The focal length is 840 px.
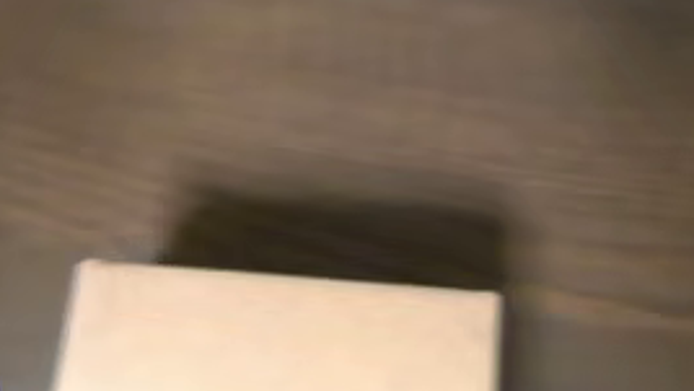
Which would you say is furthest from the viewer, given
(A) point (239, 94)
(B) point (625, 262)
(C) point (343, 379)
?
(A) point (239, 94)

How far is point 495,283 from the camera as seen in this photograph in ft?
1.613

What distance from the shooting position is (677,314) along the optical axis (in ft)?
1.578

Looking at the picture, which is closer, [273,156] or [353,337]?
[353,337]

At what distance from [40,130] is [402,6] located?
237 mm

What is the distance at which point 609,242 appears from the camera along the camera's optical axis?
0.492 meters

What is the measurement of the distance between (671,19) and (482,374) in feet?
0.900

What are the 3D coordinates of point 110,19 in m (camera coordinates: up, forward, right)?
(0.113, 0.539, -0.150)

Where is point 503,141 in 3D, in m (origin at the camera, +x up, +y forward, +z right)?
(0.033, 0.507, 0.096)

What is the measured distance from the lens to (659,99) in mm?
506

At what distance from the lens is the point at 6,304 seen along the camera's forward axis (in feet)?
1.666

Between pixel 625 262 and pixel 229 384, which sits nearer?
pixel 229 384

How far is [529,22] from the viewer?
52.1 cm

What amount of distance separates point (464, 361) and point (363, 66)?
21.1 centimetres

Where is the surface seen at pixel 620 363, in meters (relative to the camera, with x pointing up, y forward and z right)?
(-0.095, 0.478, 0.156)

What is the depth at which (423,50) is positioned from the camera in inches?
20.54

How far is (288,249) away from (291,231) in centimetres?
1.1

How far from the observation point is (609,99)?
0.508m

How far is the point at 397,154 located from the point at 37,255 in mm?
220

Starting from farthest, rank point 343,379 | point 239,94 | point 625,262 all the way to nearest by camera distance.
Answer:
point 239,94
point 625,262
point 343,379

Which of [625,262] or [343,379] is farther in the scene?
[625,262]

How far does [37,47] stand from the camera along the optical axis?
53.8cm

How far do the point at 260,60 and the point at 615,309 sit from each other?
0.261 metres
